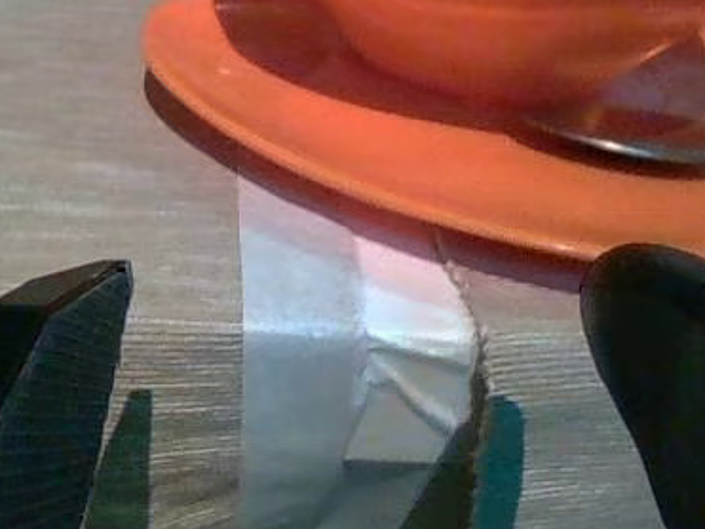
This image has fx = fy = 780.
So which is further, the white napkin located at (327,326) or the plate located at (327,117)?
the plate
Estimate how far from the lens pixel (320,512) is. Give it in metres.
0.190 m
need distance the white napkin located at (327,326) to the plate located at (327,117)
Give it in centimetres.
8.7 cm
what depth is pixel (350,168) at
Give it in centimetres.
18.3 cm
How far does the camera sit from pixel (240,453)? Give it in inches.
6.2 in
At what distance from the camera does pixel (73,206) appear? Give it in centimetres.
16.9 cm
